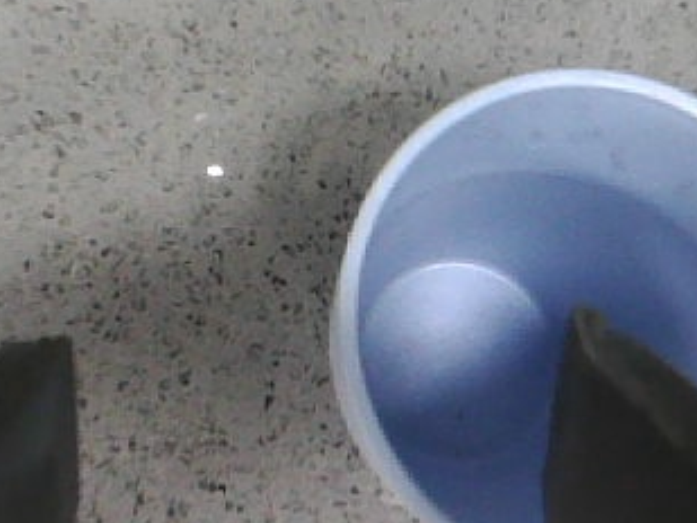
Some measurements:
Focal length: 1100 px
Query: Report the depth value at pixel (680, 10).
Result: 29.4 centimeters
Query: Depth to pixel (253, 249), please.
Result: 27.2 centimeters
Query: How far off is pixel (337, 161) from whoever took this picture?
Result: 27.8 centimeters
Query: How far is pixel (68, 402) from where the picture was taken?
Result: 10.9 centimeters
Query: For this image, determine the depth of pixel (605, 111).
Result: 18.3 centimeters
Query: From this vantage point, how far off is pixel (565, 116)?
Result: 18.7 centimeters
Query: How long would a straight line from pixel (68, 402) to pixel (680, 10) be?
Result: 23.2 centimeters
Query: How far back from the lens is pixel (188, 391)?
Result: 26.5 centimeters
